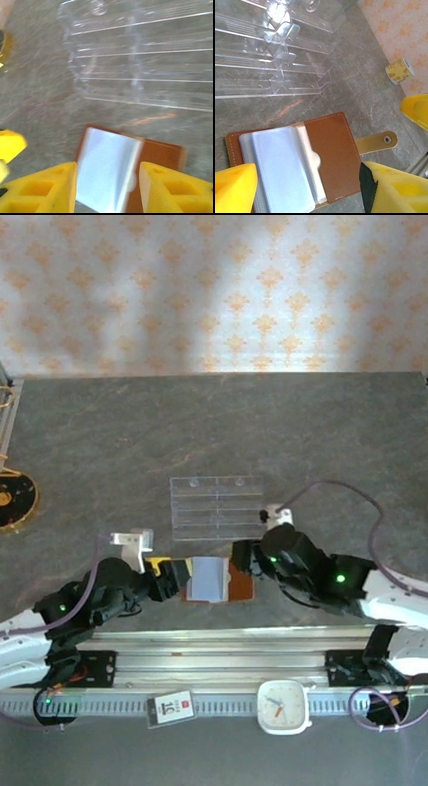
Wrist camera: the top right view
Do we move right or left to line up with the card holder at <336, 155>?
Answer: right
How much approach distance remains between the fingertips and the card holder at <336, 155> in centimetres? Roughly is fine. Don't use digits.
Answer: ten centimetres
